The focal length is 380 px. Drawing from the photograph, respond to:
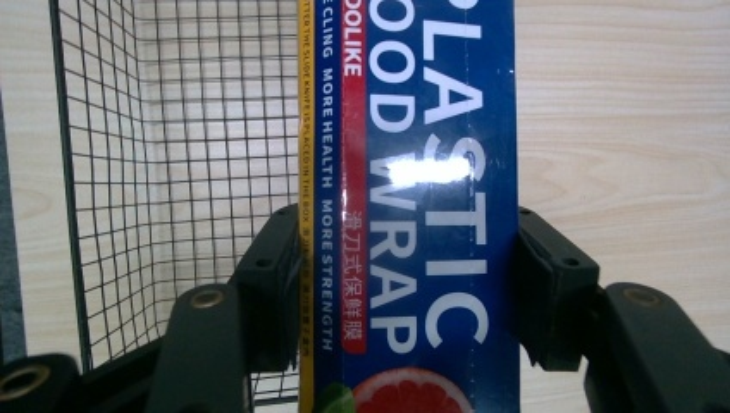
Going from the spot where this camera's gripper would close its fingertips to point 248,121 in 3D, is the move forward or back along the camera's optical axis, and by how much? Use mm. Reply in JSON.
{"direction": "forward", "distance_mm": 133}

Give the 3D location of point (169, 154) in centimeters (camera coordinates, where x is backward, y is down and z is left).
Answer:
(-24.2, -3.4, 12.7)

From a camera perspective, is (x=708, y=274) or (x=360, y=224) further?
(x=708, y=274)

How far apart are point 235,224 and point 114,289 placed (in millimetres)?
89

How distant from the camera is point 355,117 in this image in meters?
0.08

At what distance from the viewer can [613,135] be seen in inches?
10.64

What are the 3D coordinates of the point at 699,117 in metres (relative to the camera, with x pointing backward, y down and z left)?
(-0.276, -0.066, -0.249)

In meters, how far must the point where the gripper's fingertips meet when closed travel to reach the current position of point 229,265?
0.17

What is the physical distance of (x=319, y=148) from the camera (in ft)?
0.26

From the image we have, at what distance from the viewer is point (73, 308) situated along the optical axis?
0.24m

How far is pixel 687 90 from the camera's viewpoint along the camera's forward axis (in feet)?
0.90

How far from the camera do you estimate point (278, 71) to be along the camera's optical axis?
0.25 m

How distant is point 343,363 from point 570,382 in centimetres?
27.8

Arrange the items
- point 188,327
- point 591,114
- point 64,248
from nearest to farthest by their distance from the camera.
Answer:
point 188,327 → point 64,248 → point 591,114

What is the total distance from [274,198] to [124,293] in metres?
0.12

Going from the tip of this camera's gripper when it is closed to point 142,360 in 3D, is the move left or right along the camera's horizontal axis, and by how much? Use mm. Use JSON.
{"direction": "left", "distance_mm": 48}

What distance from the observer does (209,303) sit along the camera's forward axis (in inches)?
2.61

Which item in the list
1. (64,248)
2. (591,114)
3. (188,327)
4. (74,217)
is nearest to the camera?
(188,327)

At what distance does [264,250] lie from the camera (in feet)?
0.25

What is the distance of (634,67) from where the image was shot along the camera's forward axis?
0.27 m

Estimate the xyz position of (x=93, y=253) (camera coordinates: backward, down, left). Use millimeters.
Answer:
(-241, 31, 176)

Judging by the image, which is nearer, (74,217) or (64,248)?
(74,217)

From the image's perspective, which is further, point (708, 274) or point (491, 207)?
point (708, 274)

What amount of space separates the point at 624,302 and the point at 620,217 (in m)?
0.26

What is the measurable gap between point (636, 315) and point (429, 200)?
41 millimetres

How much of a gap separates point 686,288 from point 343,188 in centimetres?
33.1

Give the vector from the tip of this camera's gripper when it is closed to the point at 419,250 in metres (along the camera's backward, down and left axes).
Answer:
(0.035, 0.002, -0.002)
